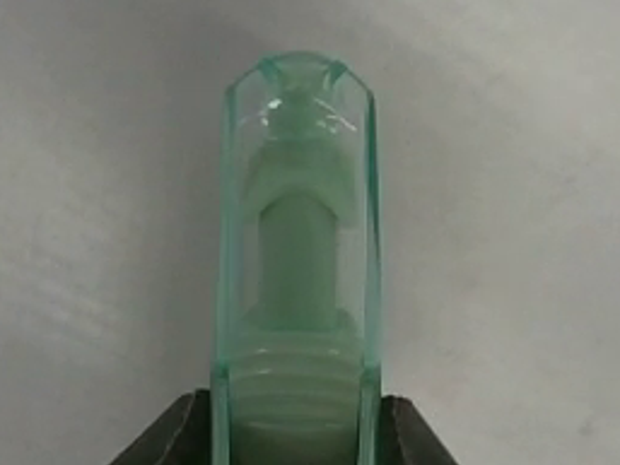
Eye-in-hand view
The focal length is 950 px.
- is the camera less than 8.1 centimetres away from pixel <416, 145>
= No
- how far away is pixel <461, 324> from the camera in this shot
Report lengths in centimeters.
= 17.9
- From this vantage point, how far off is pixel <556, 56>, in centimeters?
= 16.9
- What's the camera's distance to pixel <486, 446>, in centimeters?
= 18.6
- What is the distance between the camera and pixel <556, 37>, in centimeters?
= 16.8
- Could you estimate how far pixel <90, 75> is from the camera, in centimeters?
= 16.5
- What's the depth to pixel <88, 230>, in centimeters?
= 17.1
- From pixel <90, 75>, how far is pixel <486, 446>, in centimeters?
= 10.3
